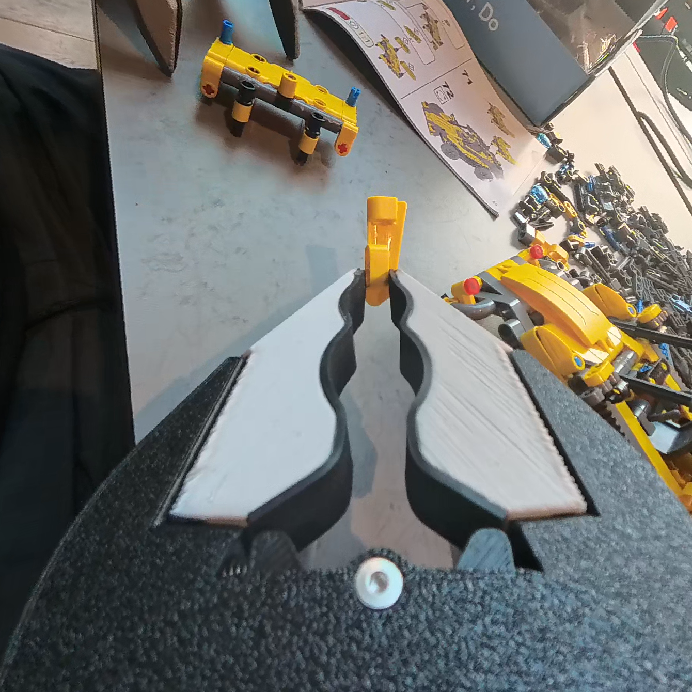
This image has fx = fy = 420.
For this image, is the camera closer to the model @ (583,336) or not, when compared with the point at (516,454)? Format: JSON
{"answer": false}
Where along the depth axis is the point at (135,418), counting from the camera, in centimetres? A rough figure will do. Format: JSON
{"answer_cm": 14}
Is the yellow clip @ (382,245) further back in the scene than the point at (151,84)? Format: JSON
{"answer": false}
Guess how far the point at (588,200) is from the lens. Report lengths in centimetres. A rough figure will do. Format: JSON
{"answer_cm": 32}
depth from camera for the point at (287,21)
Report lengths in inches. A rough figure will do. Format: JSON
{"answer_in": 8}
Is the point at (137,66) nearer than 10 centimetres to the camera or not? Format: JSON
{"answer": false}
